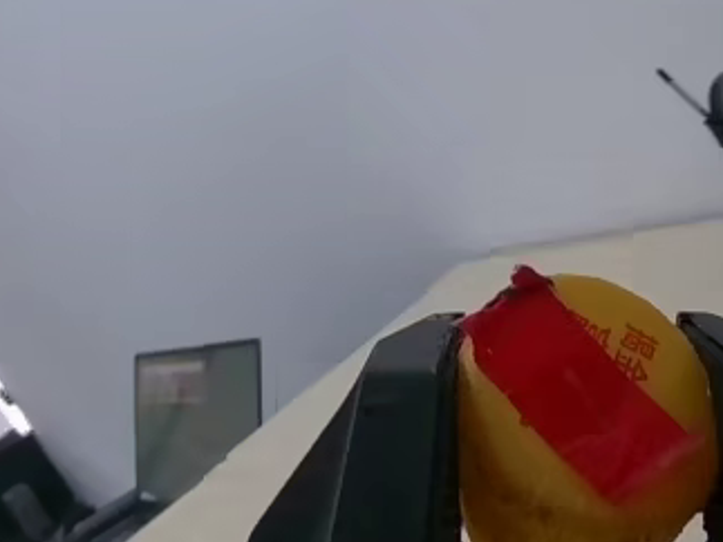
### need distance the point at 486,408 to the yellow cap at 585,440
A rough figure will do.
I get 1 centimeter.

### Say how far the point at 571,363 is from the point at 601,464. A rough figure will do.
Looks like 1 centimeter.

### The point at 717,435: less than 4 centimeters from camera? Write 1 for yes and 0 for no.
0

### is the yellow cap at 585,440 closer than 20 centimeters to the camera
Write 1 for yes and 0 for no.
1

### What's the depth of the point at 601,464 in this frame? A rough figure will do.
About 8 centimeters from the camera.

